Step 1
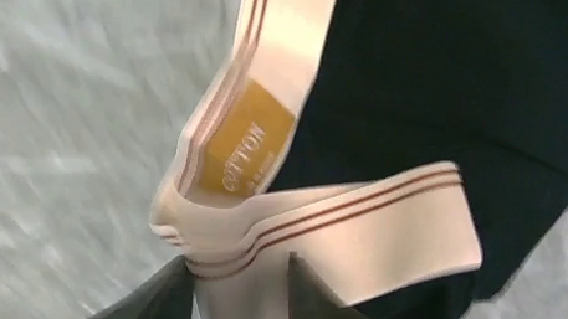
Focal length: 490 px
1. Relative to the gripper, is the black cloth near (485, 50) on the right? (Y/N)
Y.
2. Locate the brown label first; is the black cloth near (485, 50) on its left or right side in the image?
right
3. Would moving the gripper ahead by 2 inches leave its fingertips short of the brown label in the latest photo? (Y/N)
N.
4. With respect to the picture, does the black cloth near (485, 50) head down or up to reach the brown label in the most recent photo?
down
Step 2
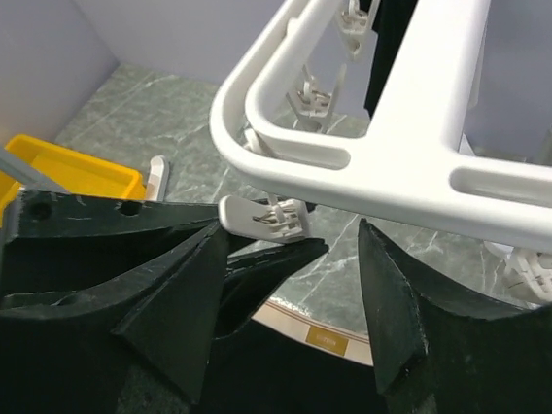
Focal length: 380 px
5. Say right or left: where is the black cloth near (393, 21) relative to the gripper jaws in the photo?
right
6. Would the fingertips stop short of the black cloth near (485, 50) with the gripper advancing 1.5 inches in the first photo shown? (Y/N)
Y.
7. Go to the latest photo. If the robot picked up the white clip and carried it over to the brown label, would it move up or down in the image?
down
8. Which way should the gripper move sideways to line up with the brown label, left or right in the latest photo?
right
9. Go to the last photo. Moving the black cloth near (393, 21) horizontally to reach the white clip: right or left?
left
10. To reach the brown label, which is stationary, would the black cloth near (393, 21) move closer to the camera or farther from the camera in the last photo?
farther
